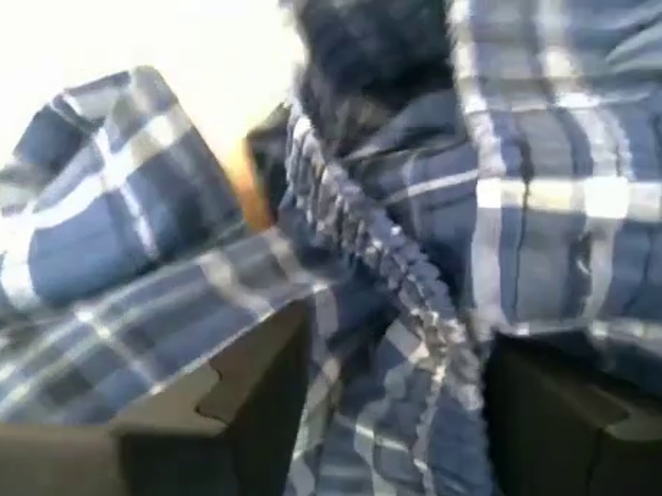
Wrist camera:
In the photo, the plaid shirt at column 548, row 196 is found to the right of the gripper.
